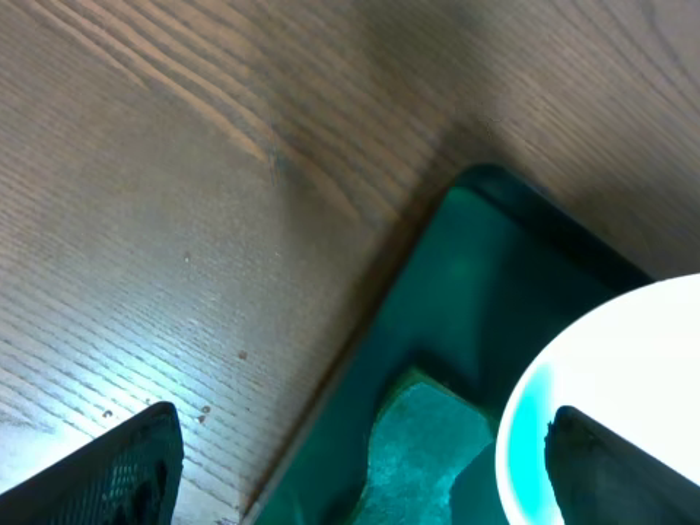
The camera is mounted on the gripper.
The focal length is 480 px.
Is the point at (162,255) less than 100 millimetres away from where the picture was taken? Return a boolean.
False
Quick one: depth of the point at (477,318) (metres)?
About 0.300 metres
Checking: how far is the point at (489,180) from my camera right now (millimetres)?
About 299 millimetres
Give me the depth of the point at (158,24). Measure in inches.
About 10.5 inches
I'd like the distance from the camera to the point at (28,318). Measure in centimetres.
About 25.1 centimetres
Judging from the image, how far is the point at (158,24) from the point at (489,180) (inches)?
About 8.5 inches
